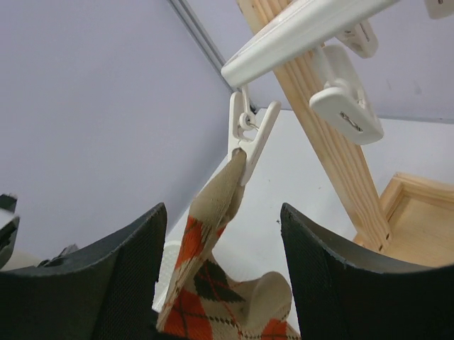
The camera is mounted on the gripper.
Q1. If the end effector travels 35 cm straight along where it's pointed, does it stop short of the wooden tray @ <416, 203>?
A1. No.

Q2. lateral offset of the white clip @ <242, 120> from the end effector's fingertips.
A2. Right: 1.2 cm.

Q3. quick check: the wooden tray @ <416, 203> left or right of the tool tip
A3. Right.

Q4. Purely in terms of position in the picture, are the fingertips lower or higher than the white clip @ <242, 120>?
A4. Lower.

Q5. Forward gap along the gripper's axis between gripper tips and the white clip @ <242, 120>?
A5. Roughly 5.0 cm.

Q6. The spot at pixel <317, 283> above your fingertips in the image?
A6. No.

